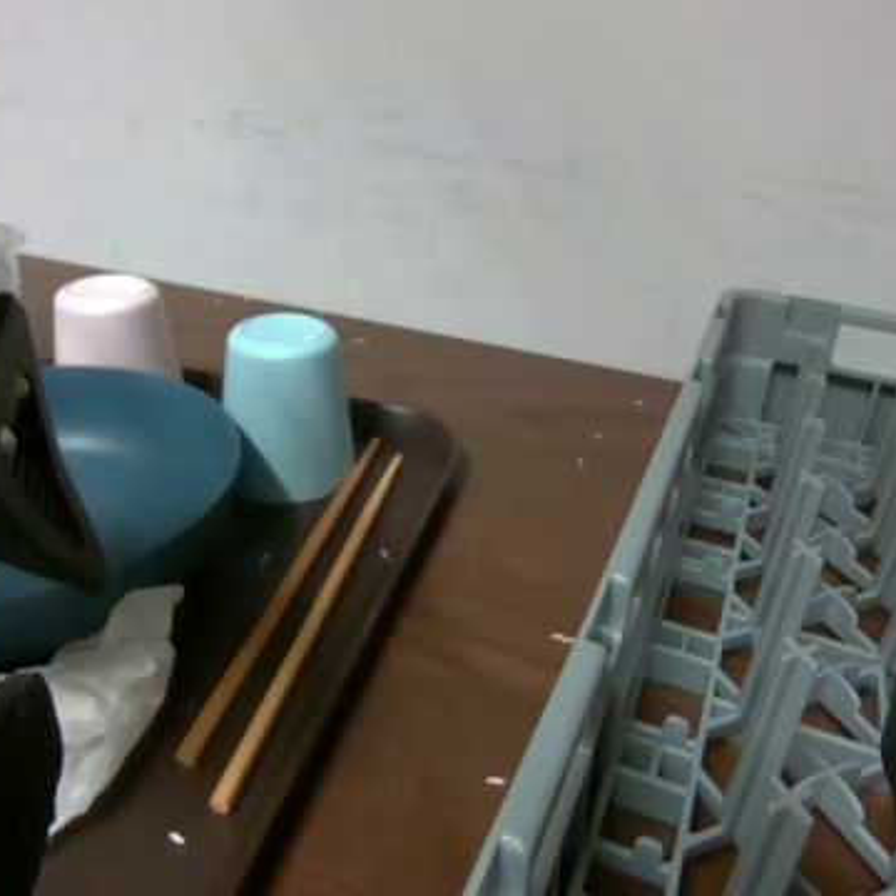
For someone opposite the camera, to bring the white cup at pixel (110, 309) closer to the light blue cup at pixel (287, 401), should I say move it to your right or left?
left

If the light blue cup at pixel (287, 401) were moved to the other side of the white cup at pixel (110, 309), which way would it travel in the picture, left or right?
left

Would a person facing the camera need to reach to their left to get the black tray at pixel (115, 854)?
no

